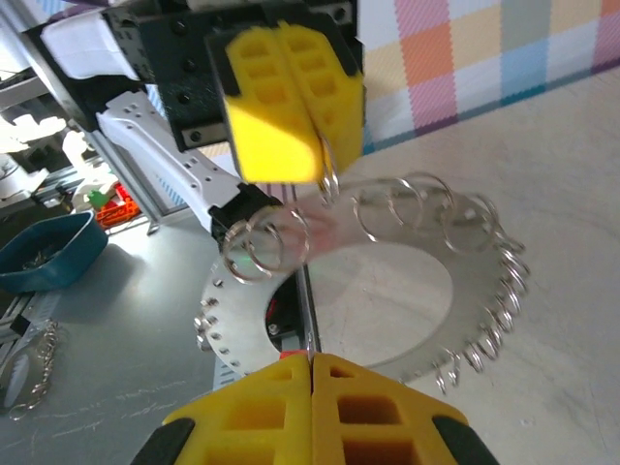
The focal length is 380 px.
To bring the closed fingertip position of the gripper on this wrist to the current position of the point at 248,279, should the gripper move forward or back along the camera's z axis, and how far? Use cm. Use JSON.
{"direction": "forward", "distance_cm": 4.0}

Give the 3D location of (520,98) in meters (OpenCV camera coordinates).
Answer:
(0.427, -0.269, 0.748)

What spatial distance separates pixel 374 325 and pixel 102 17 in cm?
39.6

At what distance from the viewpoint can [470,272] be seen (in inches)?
5.85

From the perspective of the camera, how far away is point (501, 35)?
67.0 cm

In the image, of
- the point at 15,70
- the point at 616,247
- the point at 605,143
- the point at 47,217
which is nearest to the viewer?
the point at 616,247

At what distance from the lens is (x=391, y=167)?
0.67 meters

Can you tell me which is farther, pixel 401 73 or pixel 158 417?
pixel 401 73

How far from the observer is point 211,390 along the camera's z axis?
17.43 inches

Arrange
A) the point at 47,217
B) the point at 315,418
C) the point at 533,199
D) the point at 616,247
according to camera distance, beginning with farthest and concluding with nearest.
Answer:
the point at 47,217 > the point at 533,199 > the point at 616,247 > the point at 315,418

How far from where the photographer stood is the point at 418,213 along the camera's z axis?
0.434ft

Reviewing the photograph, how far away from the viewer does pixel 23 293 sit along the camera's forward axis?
0.74m

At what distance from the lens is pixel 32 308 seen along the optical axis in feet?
2.28

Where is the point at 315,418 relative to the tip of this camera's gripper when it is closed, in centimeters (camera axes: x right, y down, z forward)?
(0.0, -0.4, -3.0)

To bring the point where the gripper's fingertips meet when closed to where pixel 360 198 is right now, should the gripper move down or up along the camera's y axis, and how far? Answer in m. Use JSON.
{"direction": "up", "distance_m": 0.047}

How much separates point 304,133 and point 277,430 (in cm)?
8.8

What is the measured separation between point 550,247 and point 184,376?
465 millimetres

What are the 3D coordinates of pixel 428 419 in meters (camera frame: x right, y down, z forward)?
(0.020, 0.030, 0.062)

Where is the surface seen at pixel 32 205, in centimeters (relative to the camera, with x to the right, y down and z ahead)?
(-82.0, -8.4, 113.3)

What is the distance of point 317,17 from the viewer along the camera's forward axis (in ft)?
0.50

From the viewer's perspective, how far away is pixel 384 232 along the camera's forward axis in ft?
0.43

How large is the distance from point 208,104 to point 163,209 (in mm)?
668

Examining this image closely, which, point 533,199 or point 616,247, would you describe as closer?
point 616,247

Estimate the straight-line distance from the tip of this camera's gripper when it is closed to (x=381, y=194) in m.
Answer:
0.07

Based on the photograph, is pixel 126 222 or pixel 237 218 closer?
pixel 237 218

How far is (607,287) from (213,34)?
43.5 centimetres

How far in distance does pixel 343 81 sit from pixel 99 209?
2.976ft
